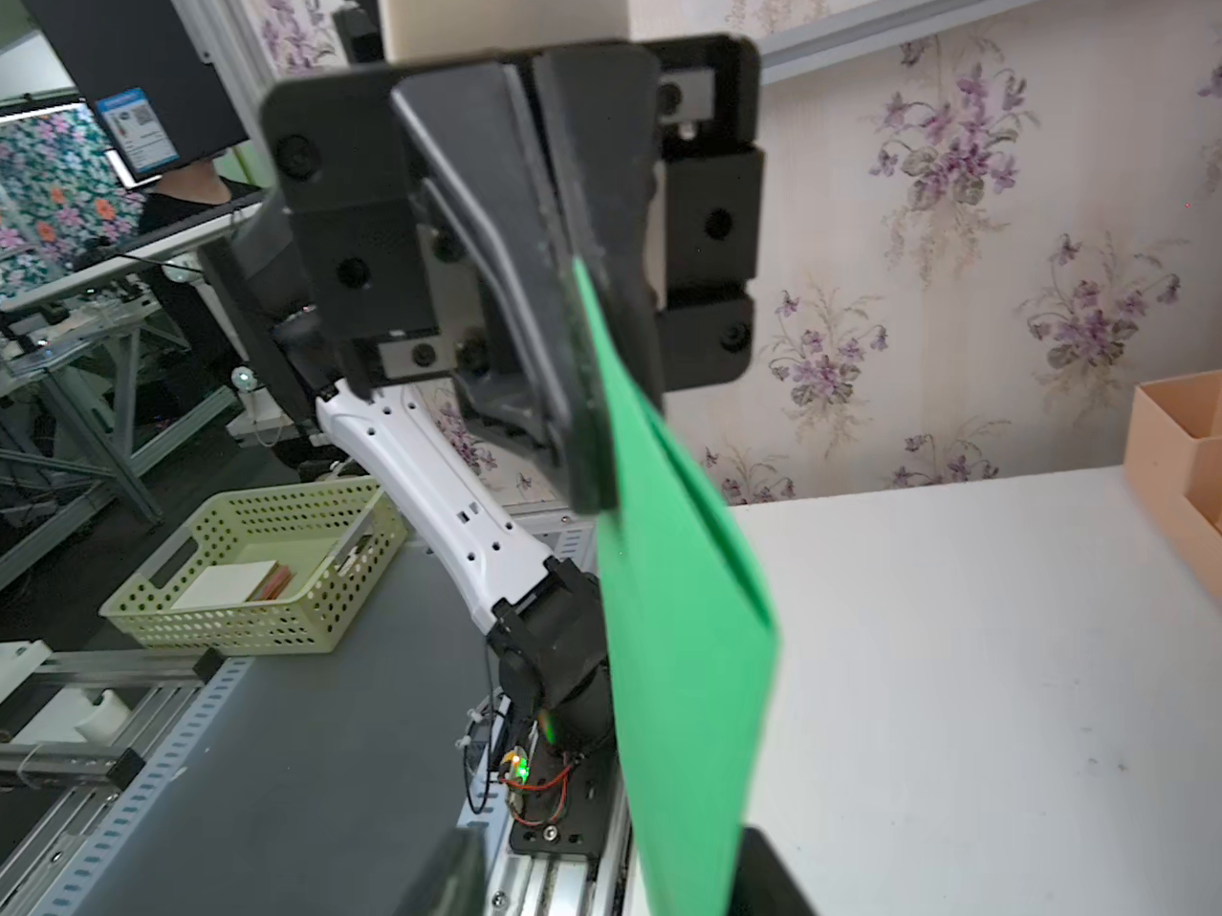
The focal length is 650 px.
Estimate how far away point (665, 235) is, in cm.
14.1
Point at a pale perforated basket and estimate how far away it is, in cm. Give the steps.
Position in the image: (293, 532)
Edges: (136, 573), (388, 563)
Size in the image = √((388 − 136)² + (573 − 563)²) = 252 px
Real size ≈ 31.4 cm
Depth = focal length × real size ÷ size in the image = 650 × 31.4 ÷ 252 = 81.0 cm
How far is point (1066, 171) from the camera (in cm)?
53.0
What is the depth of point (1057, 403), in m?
0.63
